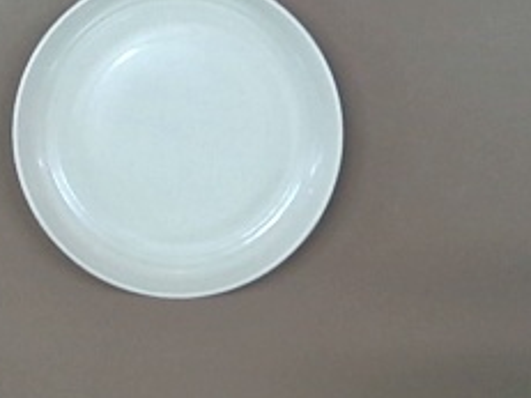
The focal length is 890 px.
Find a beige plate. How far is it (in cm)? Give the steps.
Pixel: (178, 134)
Edges: (12, 134), (343, 134)
Size in pixels = 343 - 12 = 331 px
Real size: about 20.0 cm
Distance = focal length * real size / size in pixels = 890 * 20.0 / 331 = 53.8 cm
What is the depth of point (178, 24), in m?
0.54
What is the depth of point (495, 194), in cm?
55.8
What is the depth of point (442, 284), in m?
0.57
